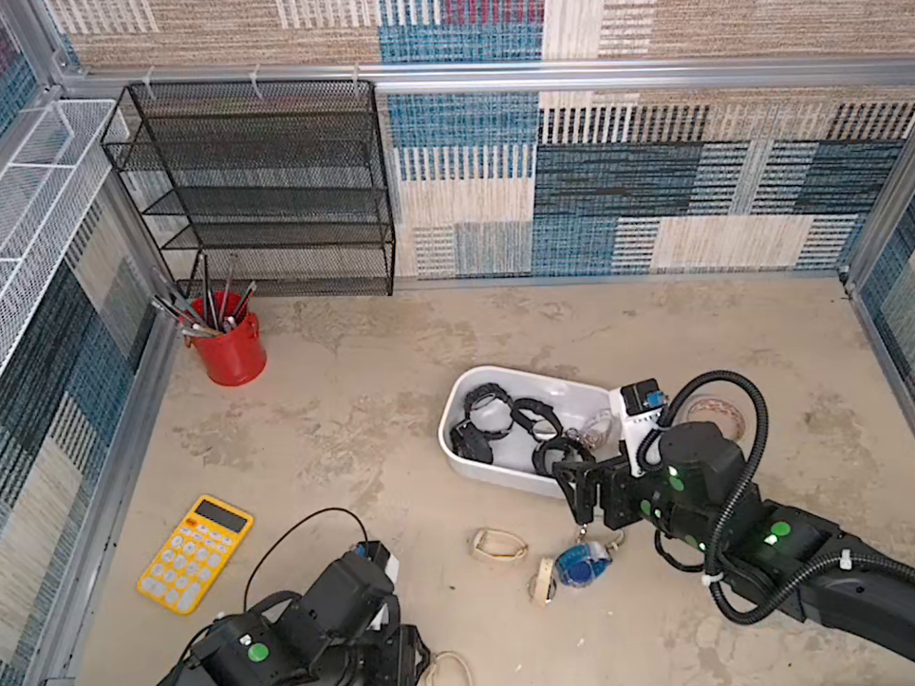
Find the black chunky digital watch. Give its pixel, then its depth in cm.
(468, 442), 96.2 cm
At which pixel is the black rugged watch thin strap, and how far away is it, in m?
(489, 408), 1.068 m
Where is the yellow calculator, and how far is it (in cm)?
(196, 558), 91.5 cm
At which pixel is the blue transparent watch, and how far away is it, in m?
(579, 565), 0.854 m
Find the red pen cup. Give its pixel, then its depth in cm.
(236, 357), 110.3 cm
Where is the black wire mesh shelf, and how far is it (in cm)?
(268, 186), 112.1 cm
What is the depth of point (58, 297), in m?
0.970
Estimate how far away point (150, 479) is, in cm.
101.8
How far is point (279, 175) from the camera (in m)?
1.105
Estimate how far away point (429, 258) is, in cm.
123.5
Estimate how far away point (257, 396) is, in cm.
110.4
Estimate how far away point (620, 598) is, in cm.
89.1
